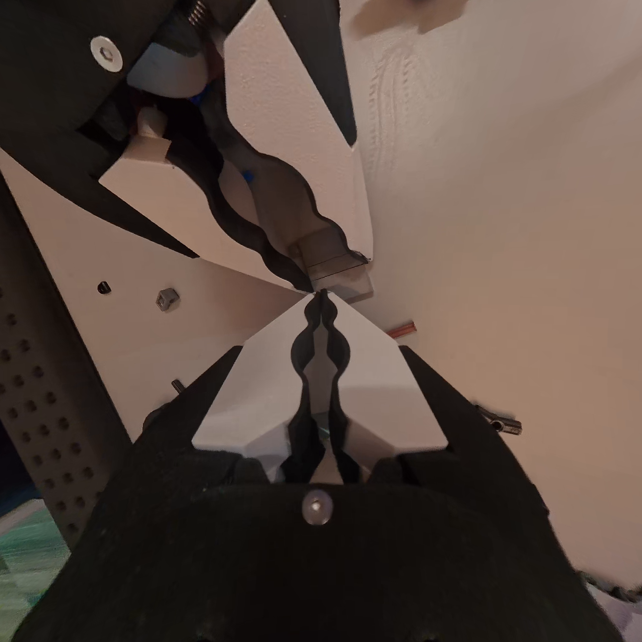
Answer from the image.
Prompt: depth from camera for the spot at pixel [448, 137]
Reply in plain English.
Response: It's roughly 13.2 centimetres from the lens.

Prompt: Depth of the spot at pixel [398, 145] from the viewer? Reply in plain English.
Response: I'd estimate 13.8 centimetres.

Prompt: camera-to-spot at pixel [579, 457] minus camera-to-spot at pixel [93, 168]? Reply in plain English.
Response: 6.1 centimetres farther.

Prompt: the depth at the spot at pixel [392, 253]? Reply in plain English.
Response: Its depth is about 14.8 centimetres.

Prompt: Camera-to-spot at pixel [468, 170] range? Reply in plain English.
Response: Around 13.2 centimetres.

